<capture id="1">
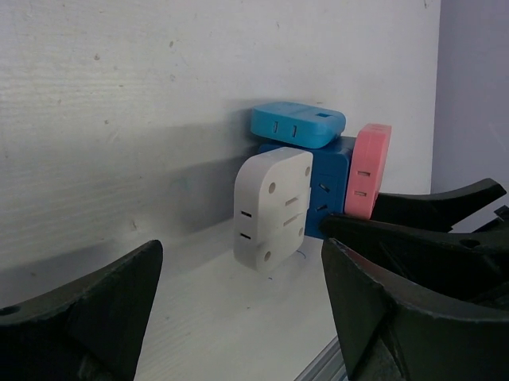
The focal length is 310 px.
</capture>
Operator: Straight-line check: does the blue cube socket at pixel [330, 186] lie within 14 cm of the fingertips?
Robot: Yes.
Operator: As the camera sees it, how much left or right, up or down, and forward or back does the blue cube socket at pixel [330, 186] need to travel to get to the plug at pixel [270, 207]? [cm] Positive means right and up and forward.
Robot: [-3.8, -1.1, -3.0]
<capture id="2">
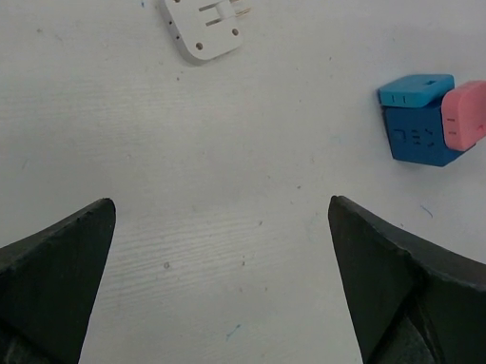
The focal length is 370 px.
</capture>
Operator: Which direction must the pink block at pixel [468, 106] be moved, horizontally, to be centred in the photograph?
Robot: left
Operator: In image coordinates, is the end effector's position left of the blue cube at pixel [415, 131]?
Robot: Yes.
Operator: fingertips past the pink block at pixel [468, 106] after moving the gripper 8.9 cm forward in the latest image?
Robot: No.
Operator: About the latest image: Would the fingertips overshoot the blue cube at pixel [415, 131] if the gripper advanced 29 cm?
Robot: Yes.
